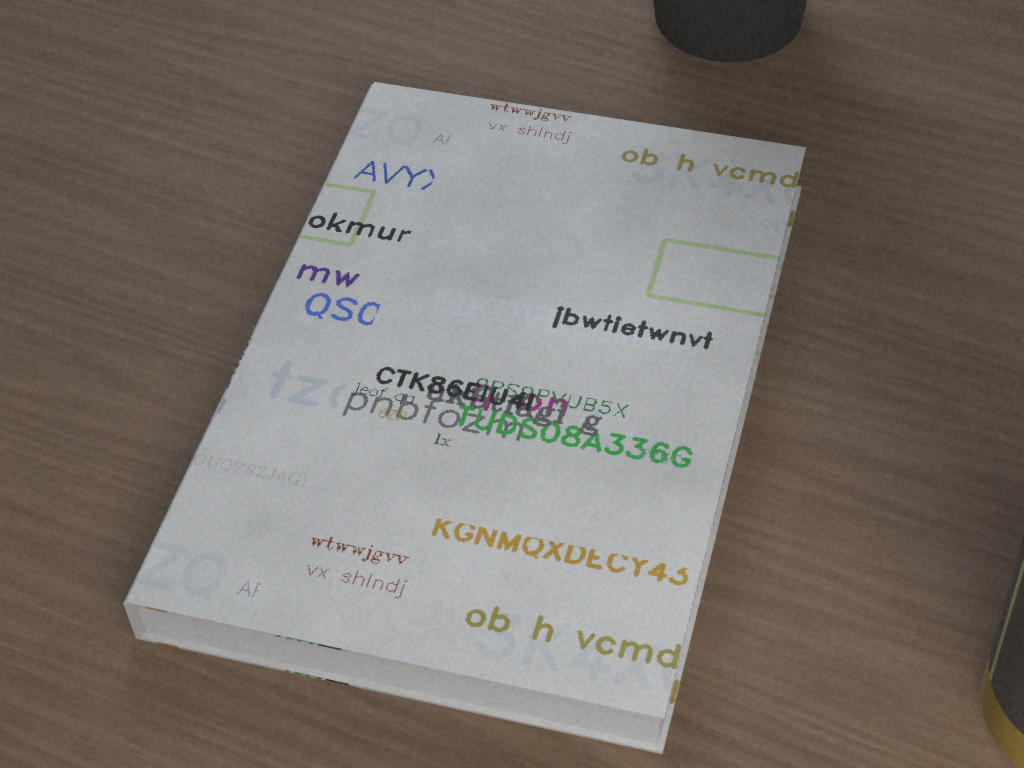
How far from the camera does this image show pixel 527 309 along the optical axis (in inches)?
22.56

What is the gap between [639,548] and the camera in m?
0.514

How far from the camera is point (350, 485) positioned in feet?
1.746

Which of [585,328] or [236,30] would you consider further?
[236,30]

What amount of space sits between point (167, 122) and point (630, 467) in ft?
0.768

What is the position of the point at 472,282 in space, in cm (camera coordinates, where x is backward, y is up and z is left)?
(-58.1, 3.1, 1.2)

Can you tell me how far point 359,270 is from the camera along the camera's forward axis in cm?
58.7

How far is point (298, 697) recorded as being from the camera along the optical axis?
1.672 ft

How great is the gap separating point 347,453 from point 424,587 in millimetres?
53

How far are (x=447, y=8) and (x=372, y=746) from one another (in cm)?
30.9

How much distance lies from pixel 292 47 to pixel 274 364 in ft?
0.562

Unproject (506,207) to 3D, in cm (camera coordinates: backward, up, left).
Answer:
(-60.2, 5.7, 0.2)

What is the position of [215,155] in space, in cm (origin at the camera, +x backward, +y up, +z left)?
(-65.1, 7.9, 10.3)

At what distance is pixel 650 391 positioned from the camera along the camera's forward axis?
550mm

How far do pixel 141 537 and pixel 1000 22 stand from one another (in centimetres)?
36.1

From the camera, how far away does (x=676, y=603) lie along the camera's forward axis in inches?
19.77

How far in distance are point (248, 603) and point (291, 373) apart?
82 mm

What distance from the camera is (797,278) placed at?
603 millimetres

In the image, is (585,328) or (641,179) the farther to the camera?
(641,179)

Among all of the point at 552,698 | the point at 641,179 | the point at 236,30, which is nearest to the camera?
the point at 552,698

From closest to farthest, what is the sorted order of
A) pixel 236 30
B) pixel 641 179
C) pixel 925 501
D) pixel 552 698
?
pixel 552 698 < pixel 925 501 < pixel 641 179 < pixel 236 30

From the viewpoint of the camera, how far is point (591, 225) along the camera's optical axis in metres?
0.595
